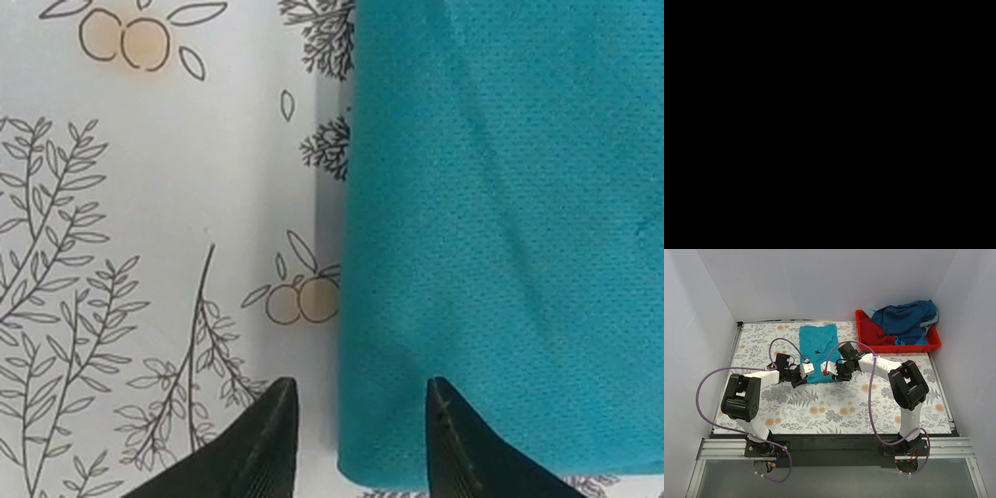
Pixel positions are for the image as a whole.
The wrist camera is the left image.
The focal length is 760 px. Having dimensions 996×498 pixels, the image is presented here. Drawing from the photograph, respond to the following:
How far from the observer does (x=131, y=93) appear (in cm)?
14.7

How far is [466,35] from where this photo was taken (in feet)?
0.45

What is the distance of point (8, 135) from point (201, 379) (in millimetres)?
62

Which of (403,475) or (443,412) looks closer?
(443,412)

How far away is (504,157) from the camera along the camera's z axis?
5.74 inches

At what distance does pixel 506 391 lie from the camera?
0.16 metres

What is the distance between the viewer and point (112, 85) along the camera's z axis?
0.15 metres

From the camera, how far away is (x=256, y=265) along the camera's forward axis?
0.16m

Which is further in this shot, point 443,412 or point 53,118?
point 53,118

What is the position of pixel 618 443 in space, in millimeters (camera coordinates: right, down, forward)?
(64, 43, 162)

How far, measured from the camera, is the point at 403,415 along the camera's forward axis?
0.523 ft

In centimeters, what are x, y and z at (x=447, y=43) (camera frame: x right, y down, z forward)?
(2.1, -3.7, 13.8)

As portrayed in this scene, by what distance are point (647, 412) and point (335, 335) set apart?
7.1 cm

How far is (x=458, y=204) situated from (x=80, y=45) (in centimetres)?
7.7

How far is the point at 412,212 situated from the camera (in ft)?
0.48

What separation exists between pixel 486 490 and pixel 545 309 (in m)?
0.08

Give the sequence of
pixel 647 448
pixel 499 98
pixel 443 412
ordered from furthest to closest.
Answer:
1. pixel 647 448
2. pixel 499 98
3. pixel 443 412
